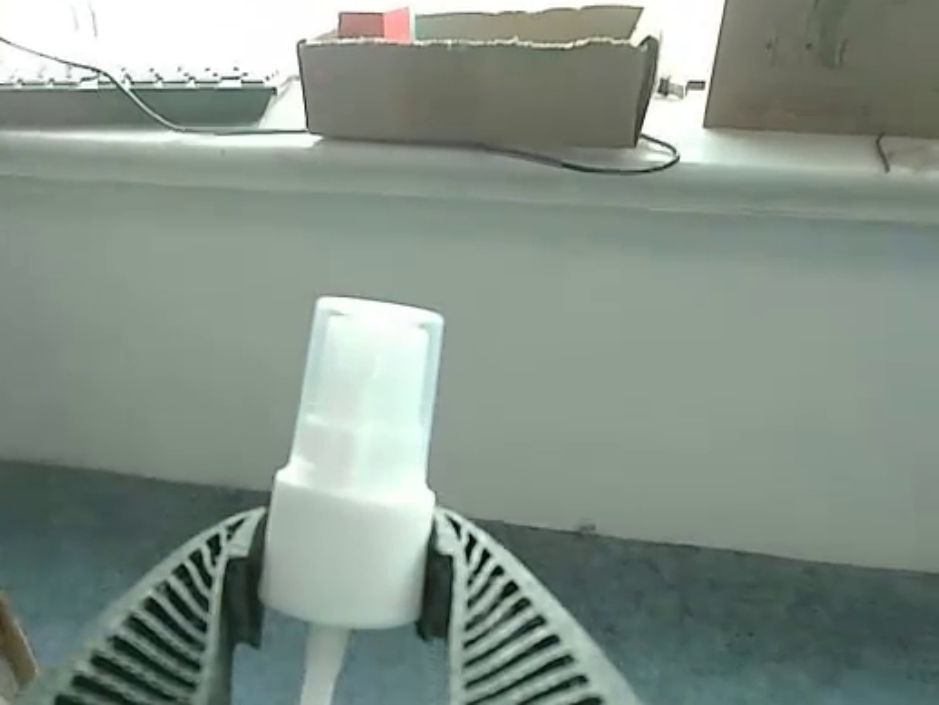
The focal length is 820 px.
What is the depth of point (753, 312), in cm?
46.4
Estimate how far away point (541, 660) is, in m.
0.093
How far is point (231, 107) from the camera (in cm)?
47.1
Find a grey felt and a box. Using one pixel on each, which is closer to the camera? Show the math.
Grey felt: pixel (787, 675), depth ≈ 45.4 cm
Box: pixel (542, 80), depth ≈ 38.8 cm
Compare the depths: 38.8 < 45.4
Closer to the camera: box
